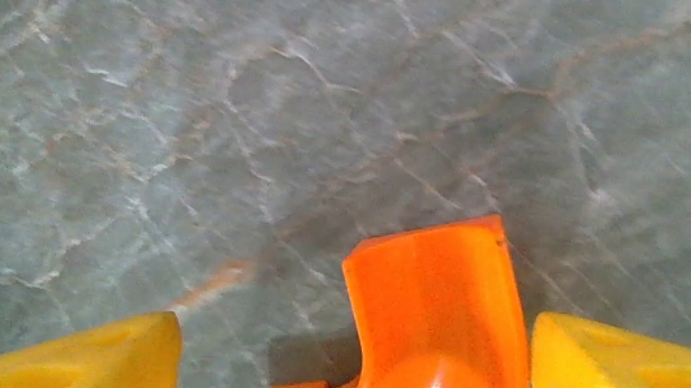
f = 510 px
> I'm trying to aim at the orange curved arch at (433, 361) — tell me the sideways and up/down shift. Give it in centimetres. Return JSON. Use signs: + is right and down.
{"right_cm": 1.5, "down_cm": 0.9}
